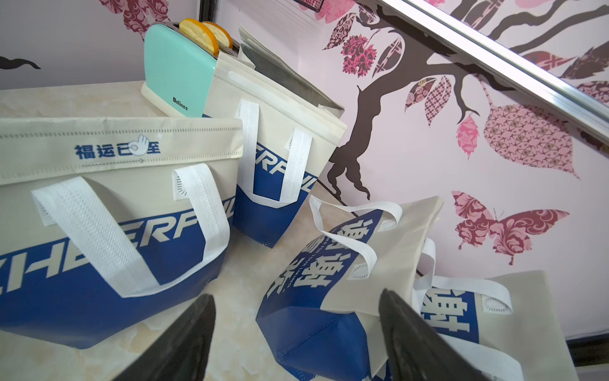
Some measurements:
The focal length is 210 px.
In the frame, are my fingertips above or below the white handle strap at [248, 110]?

below

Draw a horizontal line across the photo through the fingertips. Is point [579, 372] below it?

yes

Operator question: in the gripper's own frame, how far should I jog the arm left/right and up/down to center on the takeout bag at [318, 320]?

2.3 cm right; 15.5 cm down

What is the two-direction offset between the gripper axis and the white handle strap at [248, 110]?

6.9 cm left; 4.0 cm up

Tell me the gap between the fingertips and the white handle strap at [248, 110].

about 25.4 cm

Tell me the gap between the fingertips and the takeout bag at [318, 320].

about 18.2 cm

